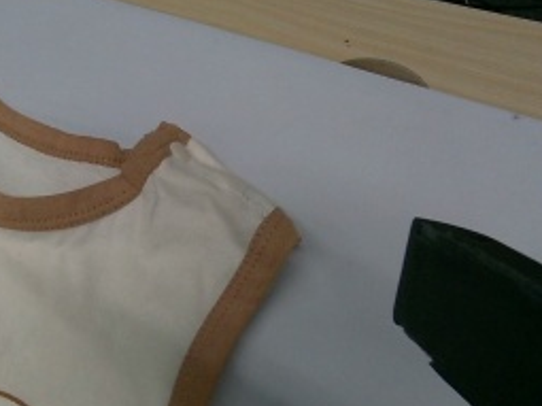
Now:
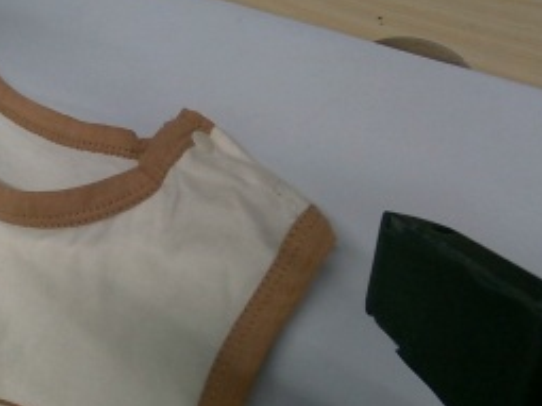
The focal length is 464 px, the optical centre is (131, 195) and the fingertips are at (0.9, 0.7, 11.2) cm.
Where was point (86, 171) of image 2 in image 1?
[72, 178]
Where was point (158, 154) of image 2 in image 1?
[138, 163]
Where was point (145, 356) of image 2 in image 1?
[125, 346]
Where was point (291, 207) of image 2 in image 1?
[259, 210]
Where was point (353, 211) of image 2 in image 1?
[318, 214]
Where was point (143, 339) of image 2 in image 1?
[123, 330]
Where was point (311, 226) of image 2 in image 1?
[275, 226]
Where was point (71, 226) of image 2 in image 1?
[58, 229]
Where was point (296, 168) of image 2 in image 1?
[265, 176]
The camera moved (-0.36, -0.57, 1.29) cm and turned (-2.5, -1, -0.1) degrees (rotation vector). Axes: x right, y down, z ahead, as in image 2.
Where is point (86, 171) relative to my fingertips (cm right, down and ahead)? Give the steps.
Same point in image 1: (72, 178)
Lens distortion: small
With the camera's turn undone = (72, 178) rotated by (2.5, 1, 0.1) degrees = (80, 158)
Parallax in y = 158 - 171 = -13 px
Pixels from centre = 158 - 195 = -37 px
Depth = (focal length × move down - pixels from centre × move ahead) / parallax = (464 × (-0.57) - (-37) × 1.29) / (-13) = (-264.48 - (-47.73)) / (-13) = -216.75 / (-13) = 16.7 cm
Right of the camera = (x - centre x) × depth / focal length = (86 - 131) × 16.7 / 464 = -1.6 cm
Down from the camera = (y - centre y) × depth / focal length = (171 - 195) × 16.7 / 464 = -0.9 cm
From the fingertips = (right, down, depth) - fingertips = (-1.6, -0.9, 16.7) - (0.9, 0.7, 11.2) = (-2.5, -1.6, 5.5) cm
Would closing now pinch that exact spot? no
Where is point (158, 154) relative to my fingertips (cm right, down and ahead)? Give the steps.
Same point in image 1: (138, 163)
Lens distortion: small
With the camera's turn undone = (138, 163) rotated by (2.5, 1, 0.1) degrees = (146, 143)
Parallax in x = 146 - 158 = -12 px
Pixels from centre = 146 - 131 = 15 px
Depth = (focal length × move right - pixels from centre × move ahead) / parallax = (464 × (-0.36) - 15 × 1.29) / (-12) = (-167.04 - 19.35) / (-12) = -186.39 / (-12) = 15.5 cm
Right of the camera = (x - centre x) × depth / focal length = (158 - 131) × 15.5 / 464 = 0.9 cm
Down from the camera = (y - centre y) × depth / focal length = (154 - 195) × 15.5 / 464 = -1.4 cm
From the fingertips = (right, down, depth) - fingertips = (0.9, -1.4, 15.5) - (0.9, 0.7, 11.2) = (0.0, -2.1, 4.3) cm
Would closing now pinch that exact spot? no
